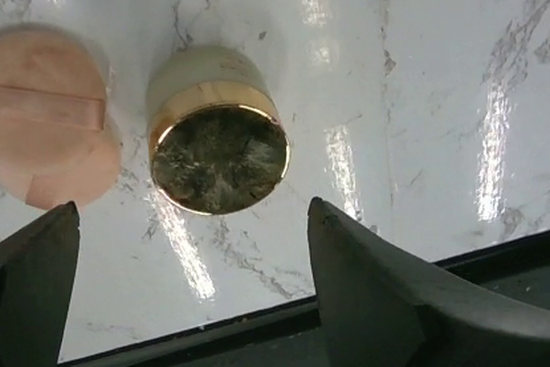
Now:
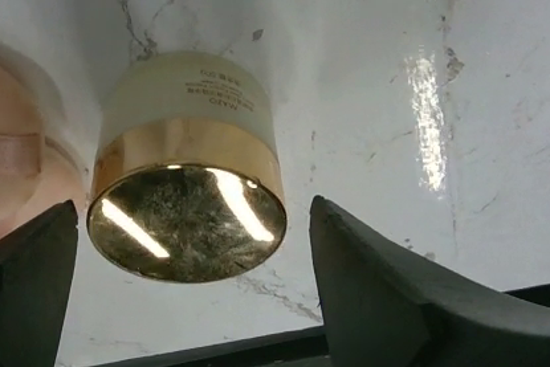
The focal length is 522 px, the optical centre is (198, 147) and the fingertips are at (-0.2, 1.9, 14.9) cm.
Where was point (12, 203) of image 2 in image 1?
[79, 154]
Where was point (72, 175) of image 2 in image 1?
[114, 145]
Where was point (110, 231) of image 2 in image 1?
[167, 162]
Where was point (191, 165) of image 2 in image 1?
[232, 105]
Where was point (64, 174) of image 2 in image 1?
[110, 142]
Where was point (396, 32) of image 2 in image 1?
[352, 37]
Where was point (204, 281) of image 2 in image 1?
[225, 212]
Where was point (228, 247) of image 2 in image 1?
[248, 178]
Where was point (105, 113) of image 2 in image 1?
[149, 91]
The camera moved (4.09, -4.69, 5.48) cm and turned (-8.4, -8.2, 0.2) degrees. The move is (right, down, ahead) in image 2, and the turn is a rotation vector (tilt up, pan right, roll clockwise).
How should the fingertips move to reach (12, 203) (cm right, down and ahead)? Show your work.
In image 1: (79, 154)
Lens distortion: small
With the camera's turn undone = (79, 154) rotated by (8.4, 8.2, -0.2) degrees = (155, 78)
Shift in x = 155 − 12 = 143 px
Pixels from centre = 155 − 198 = -43 px
Depth = (focal length × move right − pixels from centre × move ahead) / shift = (522 × 4.09 − (-43) × 5.48) / 143 = (2134.98 − (-235.64)) / 143 = 2370.62 / 143 = 16.6 cm
Right of the camera = (x − centre x) × depth / focal length = (12 − 198) × 16.6 / 522 = -5.9 cm
Down from the camera = (y − centre y) × depth / focal length = (203 − 147) × 16.6 / 522 = 1.8 cm
From the fingertips = (right, down, depth) − fingertips = (-5.9, 1.8, 16.6) − (-0.2, 1.9, 14.9) = (-5.7, -0.1, 1.7) cm
Between the fingers? no
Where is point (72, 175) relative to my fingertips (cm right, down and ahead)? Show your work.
In image 1: (114, 145)
Lens distortion: small
With the camera's turn undone = (114, 145) rotated by (8.4, 8.2, -0.2) degrees = (189, 68)
Shift in x = 189 − 72 = 117 px
Pixels from centre = 189 − 198 = -9 px
Depth = (focal length × move right − pixels from centre × move ahead) / shift = (522 × 4.09 − (-9) × 5.48) / 117 = (2134.98 − (-49.32)) / 117 = 2184.3 / 117 = 18.7 cm
Right of the camera = (x − centre x) × depth / focal length = (72 − 198) × 18.7 / 522 = -4.5 cm
Down from the camera = (y − centre y) × depth / focal length = (175 − 147) × 18.7 / 522 = 1.0 cm
From the fingertips = (right, down, depth) − fingertips = (-4.5, 1.0, 18.7) − (-0.2, 1.9, 14.9) = (-4.3, -0.9, 3.8) cm
Between the fingers? no
